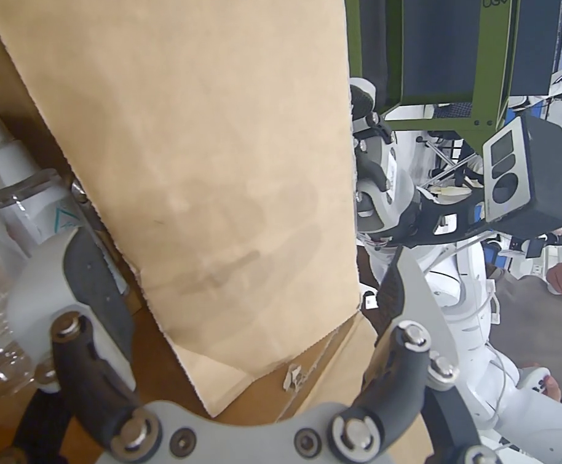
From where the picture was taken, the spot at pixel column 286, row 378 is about 17 centimetres away.
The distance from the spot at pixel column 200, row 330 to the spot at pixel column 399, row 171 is 20 centimetres.
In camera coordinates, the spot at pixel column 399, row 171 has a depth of 25 centimetres.
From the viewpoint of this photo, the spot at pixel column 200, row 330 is 14 centimetres away.
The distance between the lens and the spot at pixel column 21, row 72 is 7 centimetres.
